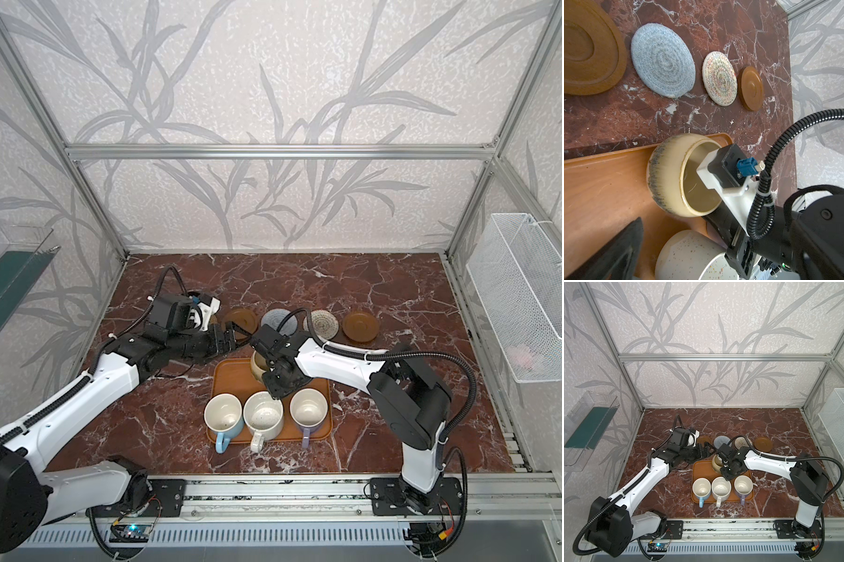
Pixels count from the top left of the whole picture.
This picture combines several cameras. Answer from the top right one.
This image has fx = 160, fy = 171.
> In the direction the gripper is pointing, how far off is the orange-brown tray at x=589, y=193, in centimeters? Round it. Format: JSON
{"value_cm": 8}
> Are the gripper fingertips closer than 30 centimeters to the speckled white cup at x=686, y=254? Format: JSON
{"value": true}
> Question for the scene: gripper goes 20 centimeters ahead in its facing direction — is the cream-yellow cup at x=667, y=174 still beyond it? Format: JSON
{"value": false}
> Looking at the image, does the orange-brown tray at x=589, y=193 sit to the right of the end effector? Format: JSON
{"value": false}
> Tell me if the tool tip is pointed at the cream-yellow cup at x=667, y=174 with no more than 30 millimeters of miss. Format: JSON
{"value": false}
